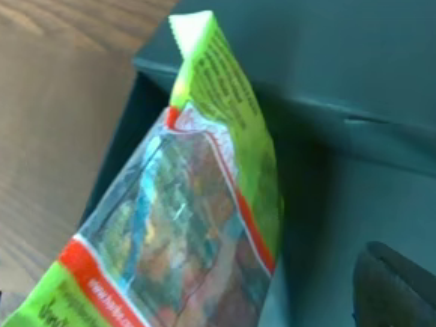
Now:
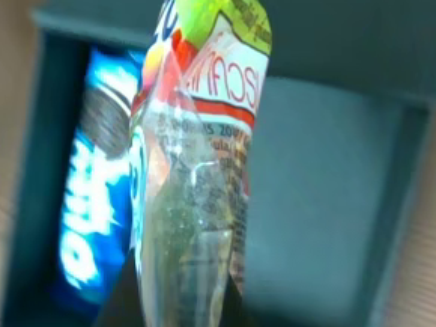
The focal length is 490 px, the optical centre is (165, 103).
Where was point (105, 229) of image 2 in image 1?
hidden
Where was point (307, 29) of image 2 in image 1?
[398, 83]
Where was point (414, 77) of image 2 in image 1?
out of view
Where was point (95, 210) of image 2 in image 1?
hidden
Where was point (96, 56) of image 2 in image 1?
hidden
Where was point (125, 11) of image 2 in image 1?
hidden
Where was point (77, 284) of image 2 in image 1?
out of view
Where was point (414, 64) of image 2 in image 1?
out of view
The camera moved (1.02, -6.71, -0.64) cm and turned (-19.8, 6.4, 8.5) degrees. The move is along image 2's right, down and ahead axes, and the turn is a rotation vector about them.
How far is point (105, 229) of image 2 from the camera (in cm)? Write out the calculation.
Same point in image 1: hidden, so can't triangulate
Depth: about 30.0 cm
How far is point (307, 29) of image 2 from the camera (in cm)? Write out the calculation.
Same point in image 1: (398, 83)
Lens distortion: small
With the camera's turn undone = (398, 83) rotated by (19.8, -6.4, -8.5) degrees = (332, -124)
Parallax in y = -124 - 29 = -153 px
Pixels from centre = -124 - 103 = -227 px
Depth = (focal length * move down - pixels from centre * move ahead) / parallax = (490 * (-6.71) - (-227) * (-0.64)) / (-153) = (-3287.9 - 145.28) / (-153) = -3433.18 / (-153) = 22.4 cm
